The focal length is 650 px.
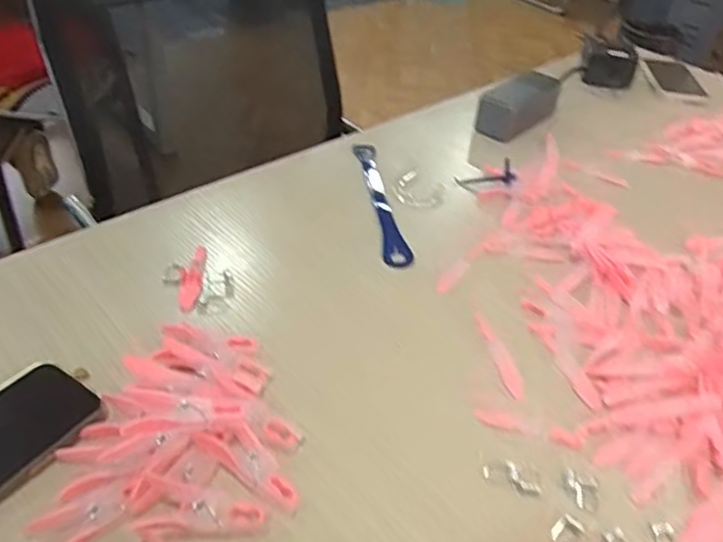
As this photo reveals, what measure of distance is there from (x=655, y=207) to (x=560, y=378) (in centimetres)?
28.8

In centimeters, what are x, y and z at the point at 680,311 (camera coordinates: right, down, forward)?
(27.0, 3.4, 55.4)

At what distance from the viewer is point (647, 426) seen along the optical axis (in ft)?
1.524

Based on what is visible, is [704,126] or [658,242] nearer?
[658,242]

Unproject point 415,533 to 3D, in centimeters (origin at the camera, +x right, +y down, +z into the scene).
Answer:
(3.3, 16.2, 40.4)

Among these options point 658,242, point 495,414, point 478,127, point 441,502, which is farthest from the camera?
point 478,127

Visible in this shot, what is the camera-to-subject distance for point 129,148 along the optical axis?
5.539 ft

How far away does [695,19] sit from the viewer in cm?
246.7

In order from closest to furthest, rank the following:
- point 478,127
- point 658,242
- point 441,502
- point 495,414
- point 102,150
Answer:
point 441,502 → point 495,414 → point 658,242 → point 478,127 → point 102,150

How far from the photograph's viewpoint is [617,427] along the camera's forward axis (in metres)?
0.464

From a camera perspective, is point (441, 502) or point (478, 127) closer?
point (441, 502)

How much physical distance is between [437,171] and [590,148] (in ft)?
0.648

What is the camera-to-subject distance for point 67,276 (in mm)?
611

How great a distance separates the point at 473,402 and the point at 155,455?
0.727 ft

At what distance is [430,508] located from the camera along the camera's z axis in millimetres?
417

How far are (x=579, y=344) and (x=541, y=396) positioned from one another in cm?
7.0

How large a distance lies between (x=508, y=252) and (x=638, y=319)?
0.129 metres

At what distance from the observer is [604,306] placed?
1.843ft

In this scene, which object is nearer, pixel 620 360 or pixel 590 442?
pixel 590 442

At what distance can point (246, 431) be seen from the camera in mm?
421

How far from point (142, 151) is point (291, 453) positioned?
1.500 m

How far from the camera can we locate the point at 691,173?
0.760 meters

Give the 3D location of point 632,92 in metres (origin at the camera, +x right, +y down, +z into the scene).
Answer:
(0.377, -0.249, 0.908)
